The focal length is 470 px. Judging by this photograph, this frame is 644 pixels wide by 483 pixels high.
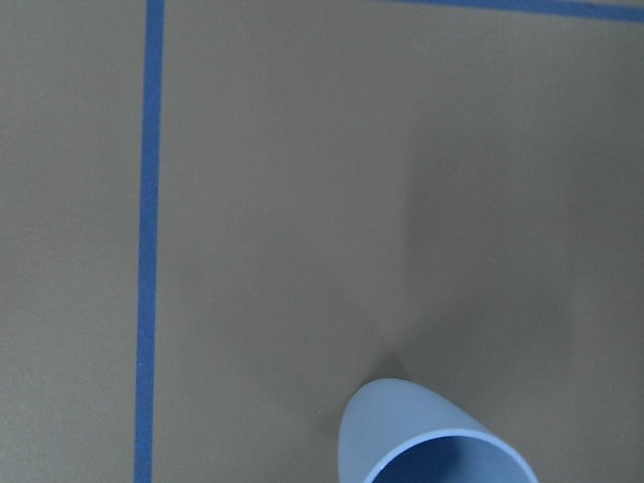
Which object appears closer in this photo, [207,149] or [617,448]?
[207,149]

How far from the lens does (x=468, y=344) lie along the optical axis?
0.29m

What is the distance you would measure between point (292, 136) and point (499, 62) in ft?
0.44

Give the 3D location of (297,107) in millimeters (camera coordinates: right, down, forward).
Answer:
(-15, -80, 275)

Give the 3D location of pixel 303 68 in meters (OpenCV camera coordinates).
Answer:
(-0.011, -0.103, 0.275)

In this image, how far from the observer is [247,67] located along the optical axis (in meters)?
0.27

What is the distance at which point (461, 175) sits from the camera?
0.28 metres

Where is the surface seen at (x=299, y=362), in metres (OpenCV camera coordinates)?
(-0.014, 0.071, 0.279)

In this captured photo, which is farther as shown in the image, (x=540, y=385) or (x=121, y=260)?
(x=540, y=385)

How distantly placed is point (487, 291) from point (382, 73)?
14.6 cm

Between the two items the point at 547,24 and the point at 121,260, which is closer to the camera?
the point at 121,260

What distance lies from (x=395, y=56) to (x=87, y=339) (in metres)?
0.24

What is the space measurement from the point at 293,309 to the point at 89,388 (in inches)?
4.93

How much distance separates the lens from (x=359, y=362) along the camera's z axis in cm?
28.2

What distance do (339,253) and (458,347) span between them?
3.70 inches

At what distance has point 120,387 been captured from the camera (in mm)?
270

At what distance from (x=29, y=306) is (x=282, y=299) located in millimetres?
142

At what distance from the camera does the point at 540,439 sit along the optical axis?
29.4 cm

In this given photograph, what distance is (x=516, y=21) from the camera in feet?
0.94

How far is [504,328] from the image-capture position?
290 millimetres

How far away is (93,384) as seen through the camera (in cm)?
26.8
